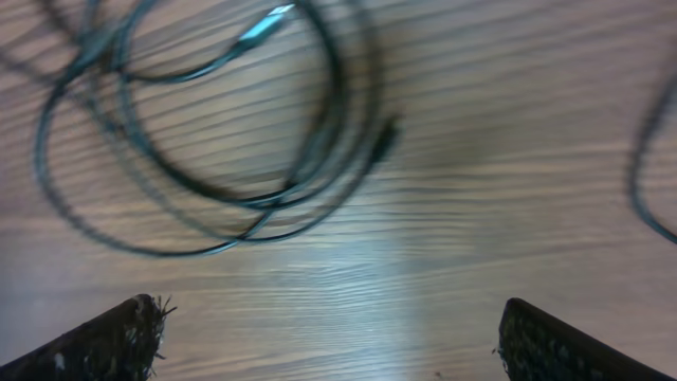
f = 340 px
The surface at column 304, row 292 has a depth from the camera of 27.1 cm.
The surface at column 346, row 118 has a depth from the camera of 20.8 cm.
The surface at column 549, row 328 has a depth from the camera of 7.6 cm.
The surface at column 523, row 316 has a depth from the camera of 8.6 cm.
The surface at column 362, row 128 has a depth from the camera of 21.0 cm.
The surface at column 194, row 162 has a depth from the camera of 22.8 cm.
In this image, the depth of the surface at column 281, row 39 is roughly 19.1 cm.
